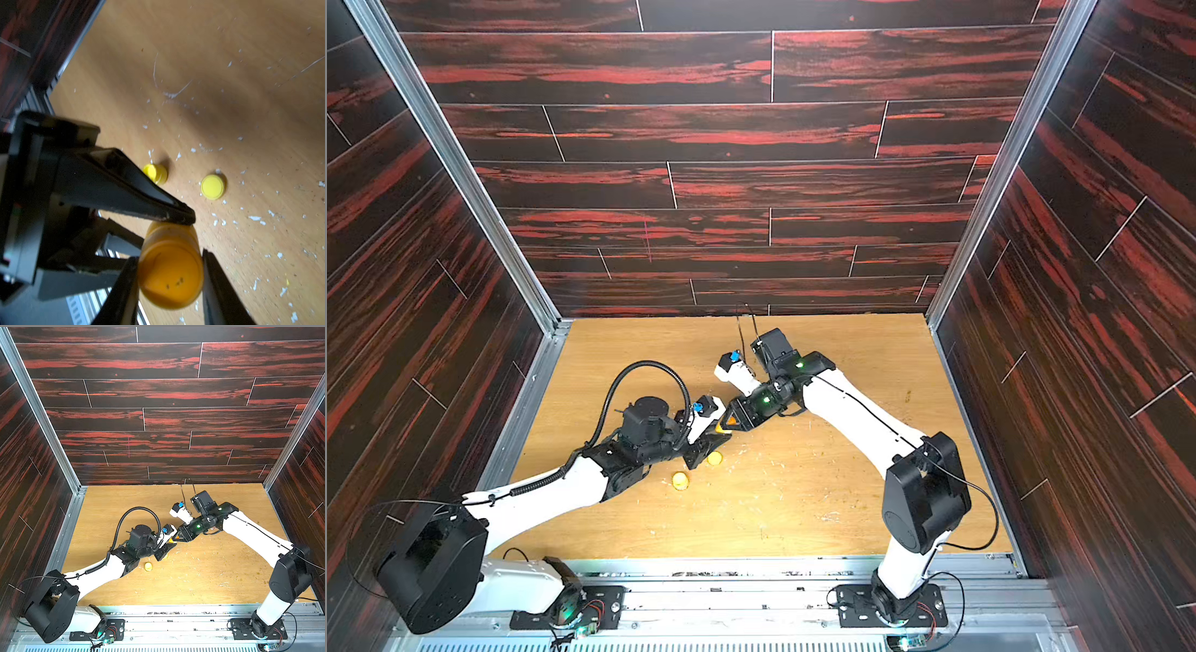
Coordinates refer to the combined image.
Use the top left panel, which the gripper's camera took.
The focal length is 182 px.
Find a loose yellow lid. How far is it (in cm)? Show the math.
Pixel: (213, 186)
Edges: (201, 187), (224, 187)
Span in pixels = 224 − 201 = 23 px
Physical span ≈ 3.2 cm
Depth = focal length × physical span / span in pixels = 182 × 3.2 / 23 = 25.3 cm
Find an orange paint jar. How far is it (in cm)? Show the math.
Pixel: (170, 270)
Edges: (138, 263), (203, 270)
Span in pixels = √((203 − 138)² + (270 − 263)²) = 65 px
Physical span ≈ 2.9 cm
Depth = focal length × physical span / span in pixels = 182 × 2.9 / 65 = 8.1 cm
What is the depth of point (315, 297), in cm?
19.7
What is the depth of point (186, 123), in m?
0.29
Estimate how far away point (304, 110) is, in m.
0.22
